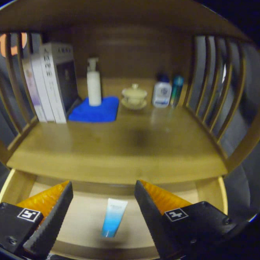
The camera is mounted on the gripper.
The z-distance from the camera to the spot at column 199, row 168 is 22.7cm.
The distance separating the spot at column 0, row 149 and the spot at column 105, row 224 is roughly 29.9cm.
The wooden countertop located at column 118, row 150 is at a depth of 25.7cm.
